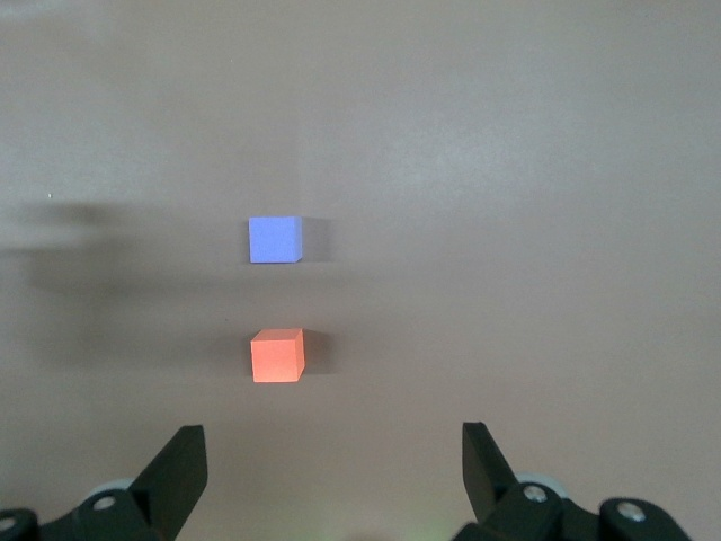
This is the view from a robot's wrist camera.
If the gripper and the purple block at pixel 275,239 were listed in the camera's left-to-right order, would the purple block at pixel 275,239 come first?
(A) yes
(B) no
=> (A)
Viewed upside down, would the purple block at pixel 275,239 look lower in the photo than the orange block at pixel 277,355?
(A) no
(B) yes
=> (B)
